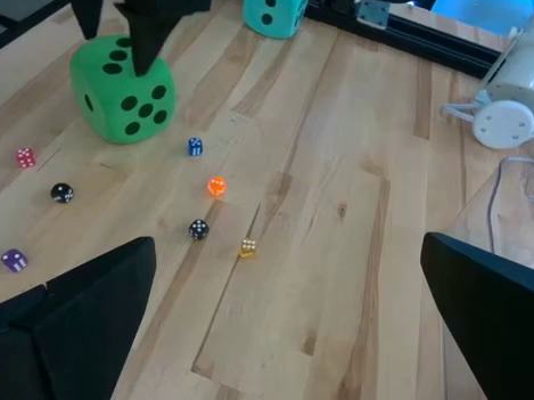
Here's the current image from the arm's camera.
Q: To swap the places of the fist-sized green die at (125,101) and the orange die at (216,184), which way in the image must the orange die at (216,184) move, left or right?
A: left
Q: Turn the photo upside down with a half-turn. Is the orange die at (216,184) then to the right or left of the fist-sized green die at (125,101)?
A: left
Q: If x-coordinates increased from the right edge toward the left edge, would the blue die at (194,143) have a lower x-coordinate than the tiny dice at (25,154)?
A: yes
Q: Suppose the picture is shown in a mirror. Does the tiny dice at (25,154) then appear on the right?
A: yes
